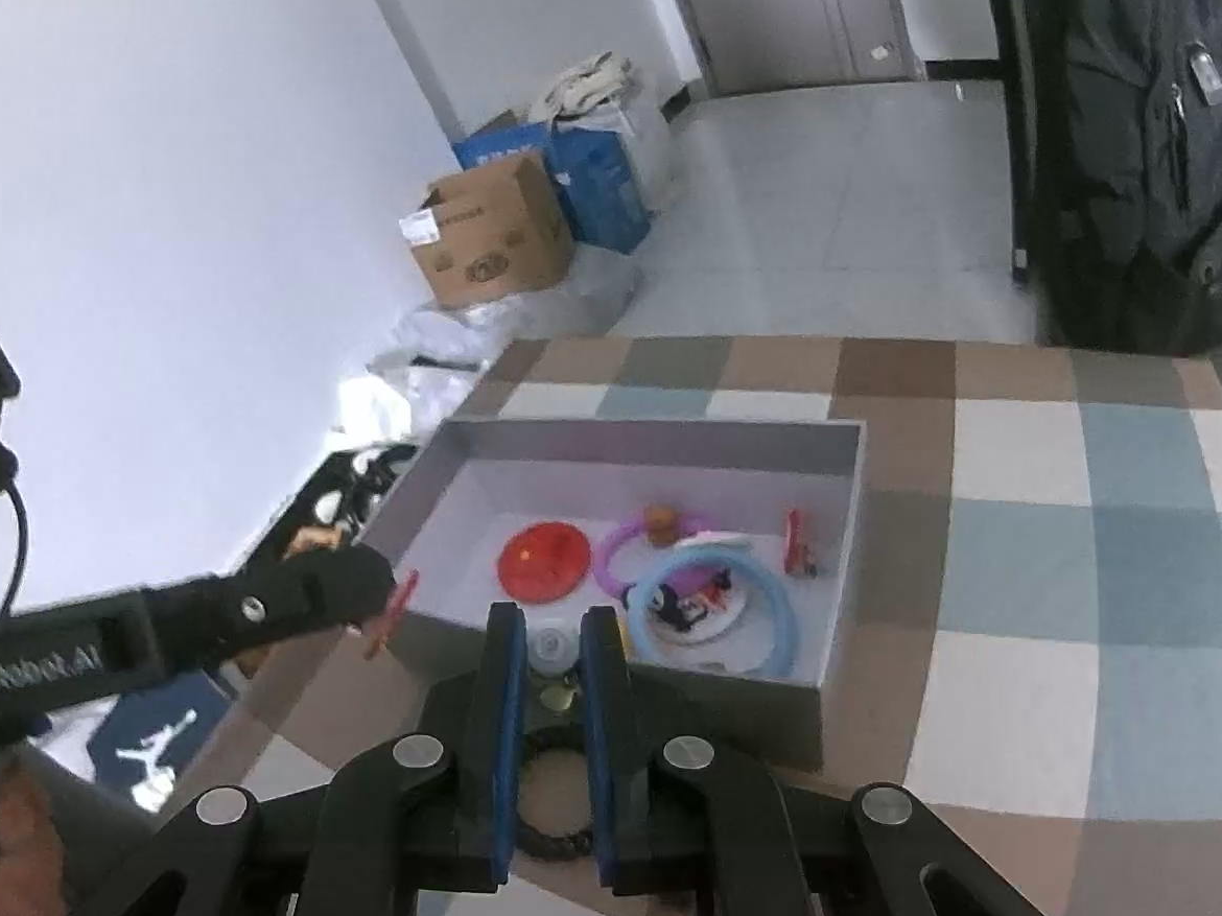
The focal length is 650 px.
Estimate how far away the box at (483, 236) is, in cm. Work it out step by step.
True size ≈ 28.7 cm
Edge pixels: (417, 262), (559, 208)
Size in the image = sqrt((559 - 417)^2 + (262 - 208)^2) = 152 px
Distance = focal length * true size / size in the image = 650 * 28.7 / 152 = 122.7 cm
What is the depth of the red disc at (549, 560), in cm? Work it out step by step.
True size ≈ 4.3 cm
Edge pixels: (501, 584), (588, 541)
Size in the image = sqrt((588 - 501)^2 + (584 - 541)^2) = 97 px
Distance = focal length * true size / size in the image = 650 * 4.3 / 97 = 28.8 cm
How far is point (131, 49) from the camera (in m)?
0.703
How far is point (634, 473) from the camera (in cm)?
25.8
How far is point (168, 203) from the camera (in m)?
0.835
